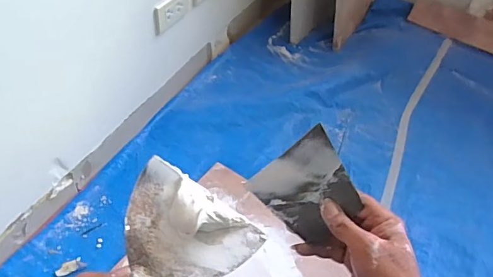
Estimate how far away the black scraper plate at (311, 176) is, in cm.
46.3
